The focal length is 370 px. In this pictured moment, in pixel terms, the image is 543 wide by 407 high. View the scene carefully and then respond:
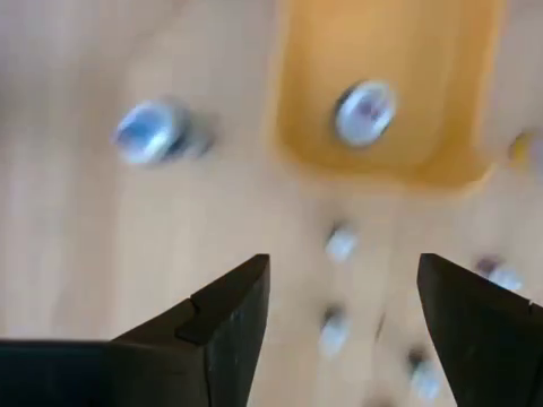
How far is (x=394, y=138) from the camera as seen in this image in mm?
294

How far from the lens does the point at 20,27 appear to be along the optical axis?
0.309 metres

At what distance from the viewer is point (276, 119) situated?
29.8 centimetres

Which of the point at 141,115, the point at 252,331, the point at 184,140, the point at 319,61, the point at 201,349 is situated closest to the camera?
the point at 201,349

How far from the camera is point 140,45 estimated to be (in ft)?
0.995

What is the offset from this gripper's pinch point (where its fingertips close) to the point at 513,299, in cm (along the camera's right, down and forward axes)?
(3.1, 0.0, -3.6)

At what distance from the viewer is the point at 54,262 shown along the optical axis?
0.337m

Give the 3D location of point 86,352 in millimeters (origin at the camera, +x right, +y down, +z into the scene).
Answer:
(-18, 14, 36)

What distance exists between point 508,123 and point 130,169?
317 mm

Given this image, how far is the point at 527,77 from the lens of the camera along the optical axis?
0.279 m

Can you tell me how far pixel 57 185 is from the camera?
1.070 feet

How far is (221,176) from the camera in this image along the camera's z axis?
0.313 metres

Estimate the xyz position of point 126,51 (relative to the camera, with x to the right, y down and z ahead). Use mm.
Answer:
(-116, -122, 305)

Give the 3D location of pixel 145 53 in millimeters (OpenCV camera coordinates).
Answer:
(-101, -121, 304)

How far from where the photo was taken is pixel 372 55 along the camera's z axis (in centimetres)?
28.5

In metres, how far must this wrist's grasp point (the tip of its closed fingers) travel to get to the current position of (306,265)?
0.213

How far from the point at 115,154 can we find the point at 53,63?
86 mm

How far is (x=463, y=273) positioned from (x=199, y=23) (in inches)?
11.18

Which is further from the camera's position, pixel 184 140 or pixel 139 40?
pixel 139 40

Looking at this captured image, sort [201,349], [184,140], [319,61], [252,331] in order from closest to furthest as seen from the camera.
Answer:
[201,349] < [252,331] < [184,140] < [319,61]

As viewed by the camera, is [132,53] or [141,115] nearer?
[141,115]

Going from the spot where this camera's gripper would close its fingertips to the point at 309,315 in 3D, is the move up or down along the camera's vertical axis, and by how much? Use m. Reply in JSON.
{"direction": "down", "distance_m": 0.081}

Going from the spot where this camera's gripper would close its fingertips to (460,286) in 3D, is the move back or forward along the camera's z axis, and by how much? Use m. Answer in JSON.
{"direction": "back", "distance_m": 0.030}

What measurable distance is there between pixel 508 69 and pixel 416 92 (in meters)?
0.078

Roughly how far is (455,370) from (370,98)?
6.72 inches

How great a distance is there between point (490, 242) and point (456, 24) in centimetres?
18.2

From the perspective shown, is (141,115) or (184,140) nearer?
(141,115)
